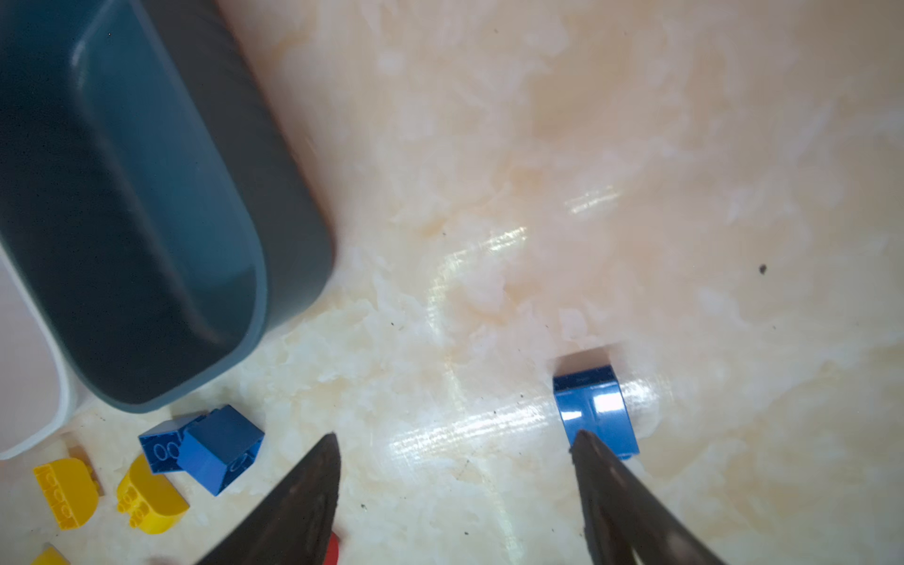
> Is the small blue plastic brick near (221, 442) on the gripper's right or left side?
Left.
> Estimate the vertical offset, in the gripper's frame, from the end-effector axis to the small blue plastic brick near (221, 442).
Down 4.6 inches.
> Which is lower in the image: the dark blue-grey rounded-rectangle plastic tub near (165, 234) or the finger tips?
The finger tips.
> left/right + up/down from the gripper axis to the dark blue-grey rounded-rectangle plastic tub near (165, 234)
Left 8.0 inches, up 0.3 inches.
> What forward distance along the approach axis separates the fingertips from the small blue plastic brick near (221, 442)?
3.5 inches.
